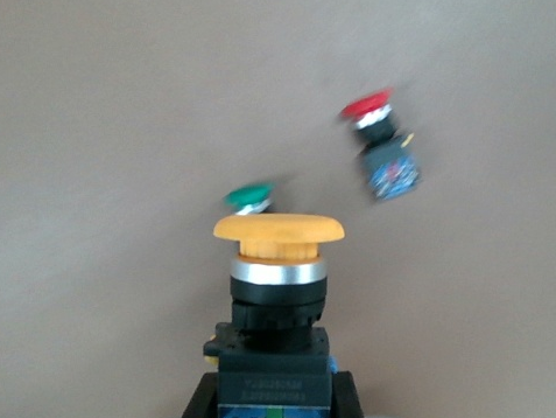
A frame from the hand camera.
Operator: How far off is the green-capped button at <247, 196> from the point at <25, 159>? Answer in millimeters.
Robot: ~202 millimetres.
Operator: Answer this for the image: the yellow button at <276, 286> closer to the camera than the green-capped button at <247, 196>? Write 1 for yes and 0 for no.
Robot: 1
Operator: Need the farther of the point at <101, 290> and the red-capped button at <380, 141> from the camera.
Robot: The point at <101, 290>.
